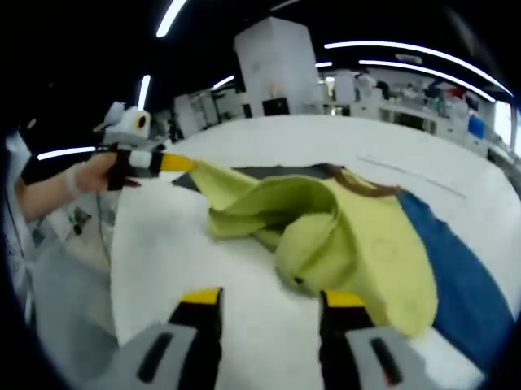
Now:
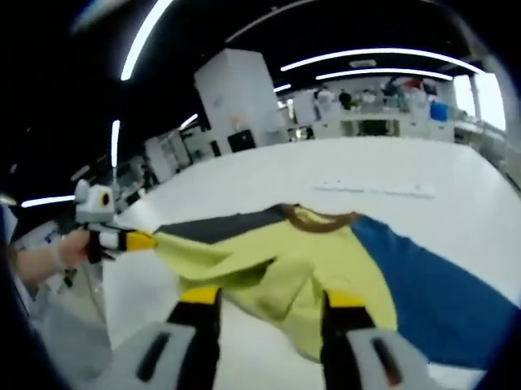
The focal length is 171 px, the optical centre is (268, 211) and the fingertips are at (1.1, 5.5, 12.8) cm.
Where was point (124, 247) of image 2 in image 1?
[156, 168]
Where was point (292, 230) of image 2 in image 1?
[339, 188]
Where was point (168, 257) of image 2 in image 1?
[204, 183]
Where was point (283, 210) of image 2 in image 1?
[329, 169]
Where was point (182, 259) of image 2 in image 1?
[220, 187]
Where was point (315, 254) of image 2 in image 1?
[361, 215]
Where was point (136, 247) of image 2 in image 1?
[171, 168]
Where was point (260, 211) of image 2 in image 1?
[303, 167]
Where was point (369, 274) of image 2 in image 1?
[413, 245]
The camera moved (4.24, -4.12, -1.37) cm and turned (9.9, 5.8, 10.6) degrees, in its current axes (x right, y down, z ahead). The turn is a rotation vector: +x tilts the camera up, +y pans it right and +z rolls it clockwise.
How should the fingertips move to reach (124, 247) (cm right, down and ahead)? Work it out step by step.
Match in image 1: (156, 168)
Lens distortion: too large to triangulate
Depth by eye ≈ 18.0 cm
Right of the camera ≈ -21.1 cm
Down from the camera ≈ 5.3 cm
From the fingertips = (right, down, depth) − fingertips = (-21.1, 5.3, 18.0) − (1.1, 5.5, 12.8) = (-22.2, -0.2, 5.2) cm
Is that point where the fingertips would close? no
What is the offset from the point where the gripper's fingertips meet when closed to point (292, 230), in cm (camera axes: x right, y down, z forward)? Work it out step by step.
Match in image 1: (339, 188)
Lens distortion: too large to triangulate
Depth by eye ≈ 29.3 cm
Right of the camera = (x − centre x) × depth / focal length = (292 − 268) × 29.3 / 171 = 4.1 cm
Down from the camera = (y − centre y) × depth / focal length = (230 − 211) × 29.3 / 171 = 3.3 cm
From the fingertips = (right, down, depth) − fingertips = (4.1, 3.3, 29.3) − (1.1, 5.5, 12.8) = (3.0, -2.2, 16.5) cm
Is that point where the fingertips would close? no
